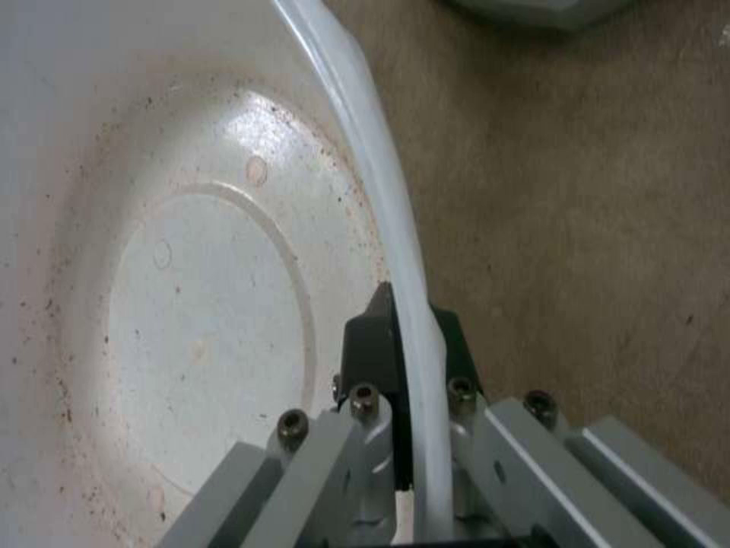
The surface at (620, 325) sits 63 centimetres from the camera.
The surface at (172, 231) sits 18 centimetres from the camera.
The surface at (281, 77) sits 16 centimetres from the camera.
The surface at (189, 243) sits 18 centimetres from the camera.
The surface at (395, 99) sits 77 centimetres from the camera.
The surface at (166, 500) sits 18 centimetres from the camera.
distance from the surface at (189, 243) to the surface at (620, 325) is roughly 68 centimetres
In camera coordinates, the surface at (214, 411) has a depth of 18 centimetres.
